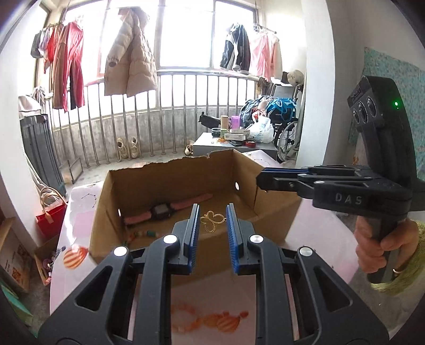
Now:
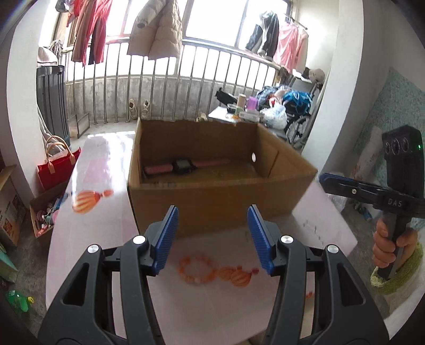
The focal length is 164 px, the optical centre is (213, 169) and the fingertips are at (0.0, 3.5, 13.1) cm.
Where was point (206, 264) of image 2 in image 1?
[189, 313]
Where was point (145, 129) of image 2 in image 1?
[116, 180]
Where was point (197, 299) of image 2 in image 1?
out of view
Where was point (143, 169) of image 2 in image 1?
[122, 221]
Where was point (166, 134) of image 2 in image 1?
[138, 182]
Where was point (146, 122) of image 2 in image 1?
[116, 172]
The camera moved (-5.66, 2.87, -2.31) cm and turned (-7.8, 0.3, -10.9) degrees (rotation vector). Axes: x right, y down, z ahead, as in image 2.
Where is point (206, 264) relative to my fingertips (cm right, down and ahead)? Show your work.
Match in image 1: (189, 313)
Lens distortion: too large to triangulate
Estimated depth: about 20.2 cm
Right of the camera: about -1.1 cm
Down from the camera: about 13.4 cm
From the fingertips = (right, down, depth) - fingertips = (-1.1, 13.4, 20.2) - (0.0, 3.5, 13.1) = (-1.1, 9.9, 7.1) cm
Would the fingertips close on that exact spot? no
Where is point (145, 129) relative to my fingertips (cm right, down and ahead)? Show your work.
Match in image 1: (116, 180)
Lens distortion: too large to triangulate
Estimated depth: about 32.0 cm
Right of the camera: about -14.6 cm
Down from the camera: about -8.4 cm
From the fingertips = (right, down, depth) - fingertips = (-14.6, -8.4, 32.0) - (0.0, 3.5, 13.1) = (-14.6, -11.9, 18.9) cm
Would the fingertips close on that exact spot? no
